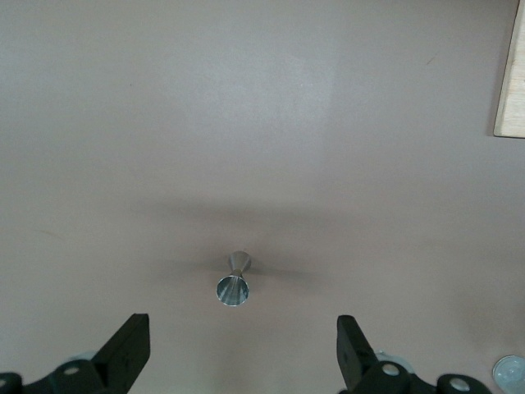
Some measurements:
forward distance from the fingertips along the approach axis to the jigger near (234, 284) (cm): 29.0
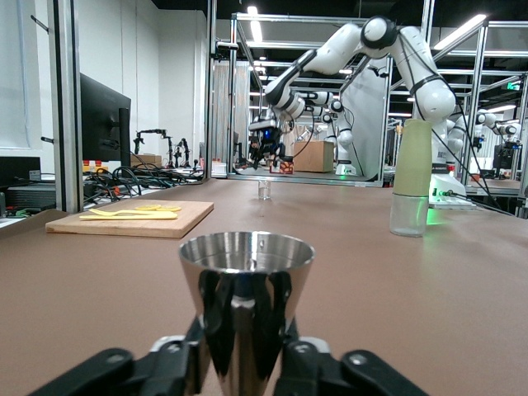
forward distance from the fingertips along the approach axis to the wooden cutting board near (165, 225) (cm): 40.8
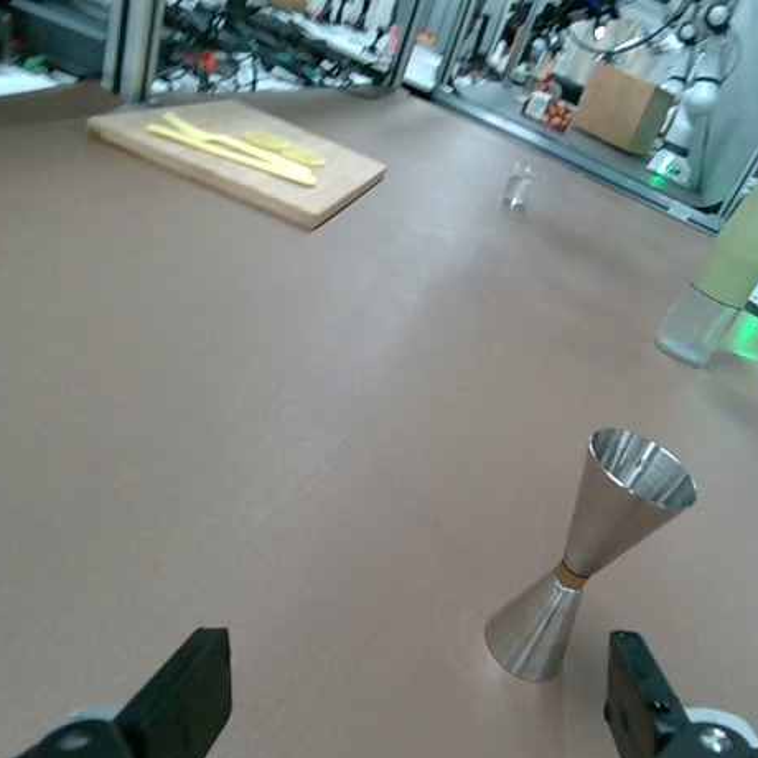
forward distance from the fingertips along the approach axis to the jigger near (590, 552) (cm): 9.9
